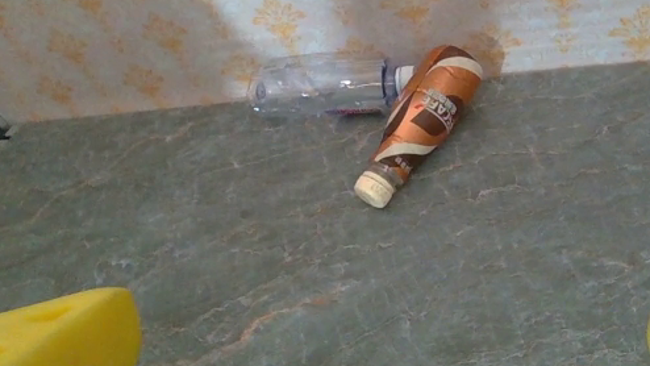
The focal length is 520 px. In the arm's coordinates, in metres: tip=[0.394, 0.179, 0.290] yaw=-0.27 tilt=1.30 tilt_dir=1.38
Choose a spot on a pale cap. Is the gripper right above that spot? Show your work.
Pale cap: at (375, 188)
Going straight down, the gripper lands: below the picture
Offset right in the picture ≈ -0.076 m
Offset up in the picture ≈ 0.238 m
Picture right, in the arm's axes = (cos(yaw), sin(yaw)) = (cos(-0.27), sin(-0.27)) = (0.964, -0.267)
Picture up, in the arm's axes = (-sin(yaw), cos(yaw)) = (0.267, 0.964)
Move = offset right × picture right + offset up × picture up = -0.076 × (0.964, -0.267) + 0.238 × (0.267, 0.964) = (-0.010, 0.250) m
Target = tip + move = (0.394, 0.179) + (-0.010, 0.250) = (0.384, 0.429) m
Length of the move = √((-0.010)² + 0.250²) = 0.250 m
Lined up (within 0.02 m)? 0.250 ≥ 0.02, so no
